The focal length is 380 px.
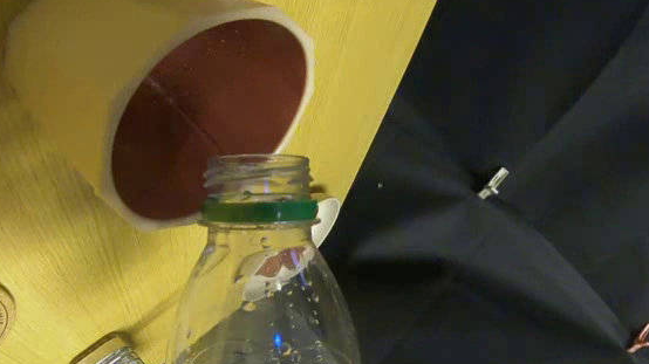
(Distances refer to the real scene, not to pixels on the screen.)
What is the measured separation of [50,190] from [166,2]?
0.554ft

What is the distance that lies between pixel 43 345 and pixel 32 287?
105mm

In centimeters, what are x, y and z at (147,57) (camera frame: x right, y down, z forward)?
(-3.6, -3.2, 7.2)

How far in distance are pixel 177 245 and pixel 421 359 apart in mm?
555

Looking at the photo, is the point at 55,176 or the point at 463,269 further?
the point at 463,269

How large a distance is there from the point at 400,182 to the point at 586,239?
0.544 metres

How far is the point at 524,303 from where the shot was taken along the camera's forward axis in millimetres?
818

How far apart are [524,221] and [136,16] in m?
1.059

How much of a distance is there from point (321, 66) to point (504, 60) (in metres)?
0.665

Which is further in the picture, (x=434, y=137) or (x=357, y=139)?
(x=434, y=137)

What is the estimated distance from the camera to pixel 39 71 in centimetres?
9.0

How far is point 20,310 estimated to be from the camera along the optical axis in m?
0.204

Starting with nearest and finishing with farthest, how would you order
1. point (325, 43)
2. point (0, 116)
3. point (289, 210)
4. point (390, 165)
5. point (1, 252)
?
1. point (289, 210)
2. point (0, 116)
3. point (1, 252)
4. point (325, 43)
5. point (390, 165)

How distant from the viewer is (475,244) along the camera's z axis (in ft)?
2.985

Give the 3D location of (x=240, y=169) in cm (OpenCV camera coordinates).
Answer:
(-2.1, -0.4, 9.5)

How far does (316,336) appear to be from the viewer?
0.090 metres

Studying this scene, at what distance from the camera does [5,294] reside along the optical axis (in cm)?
18.1

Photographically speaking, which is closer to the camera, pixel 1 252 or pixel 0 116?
pixel 0 116

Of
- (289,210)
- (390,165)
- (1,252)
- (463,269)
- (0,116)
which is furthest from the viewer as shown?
(390,165)

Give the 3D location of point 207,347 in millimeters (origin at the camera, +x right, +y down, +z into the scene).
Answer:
(-29, 48, 86)

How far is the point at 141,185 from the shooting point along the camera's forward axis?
118 mm

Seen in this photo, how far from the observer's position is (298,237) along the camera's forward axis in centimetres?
9.8

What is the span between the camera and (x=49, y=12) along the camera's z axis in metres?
0.094
